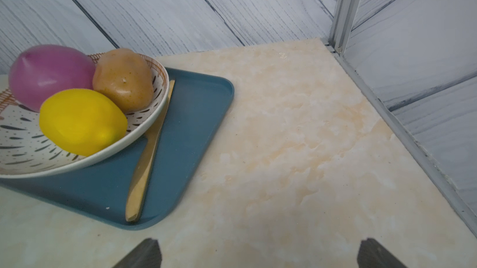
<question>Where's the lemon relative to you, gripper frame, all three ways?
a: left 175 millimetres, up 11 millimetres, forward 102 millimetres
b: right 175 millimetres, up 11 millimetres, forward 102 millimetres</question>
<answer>a</answer>
